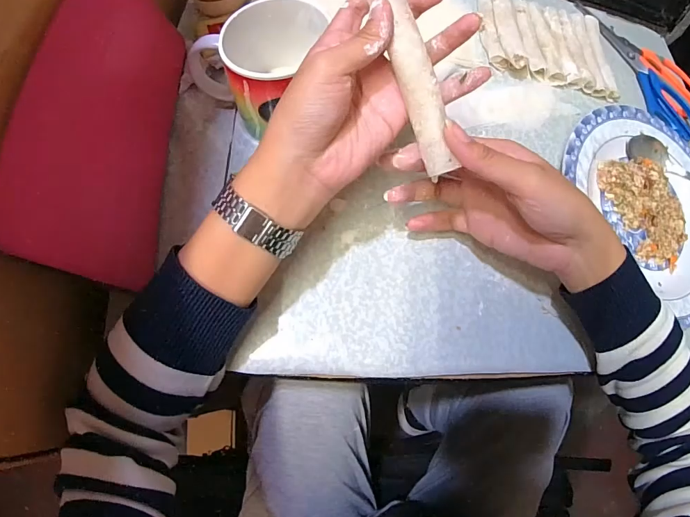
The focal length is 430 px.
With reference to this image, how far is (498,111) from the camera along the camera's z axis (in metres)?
0.358

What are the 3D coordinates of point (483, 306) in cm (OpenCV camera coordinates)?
(10.6, 3.7, 31.3)

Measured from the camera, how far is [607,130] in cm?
33.8

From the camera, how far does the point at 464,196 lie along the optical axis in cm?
28.3

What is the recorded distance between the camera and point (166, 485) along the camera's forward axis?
0.218 m

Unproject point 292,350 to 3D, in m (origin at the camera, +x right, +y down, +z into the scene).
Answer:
(-0.037, 0.065, 0.297)

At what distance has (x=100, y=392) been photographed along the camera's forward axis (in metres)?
0.227

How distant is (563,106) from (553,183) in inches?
8.11

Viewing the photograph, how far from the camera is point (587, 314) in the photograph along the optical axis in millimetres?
271

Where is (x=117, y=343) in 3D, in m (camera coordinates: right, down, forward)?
(-0.140, 0.053, 0.233)

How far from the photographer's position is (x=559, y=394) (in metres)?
0.364

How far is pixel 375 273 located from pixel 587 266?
0.153 meters

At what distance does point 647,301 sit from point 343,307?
226 mm

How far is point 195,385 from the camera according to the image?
0.254 m

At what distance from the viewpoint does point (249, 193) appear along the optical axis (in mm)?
231

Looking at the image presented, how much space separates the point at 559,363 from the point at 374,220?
0.614 ft
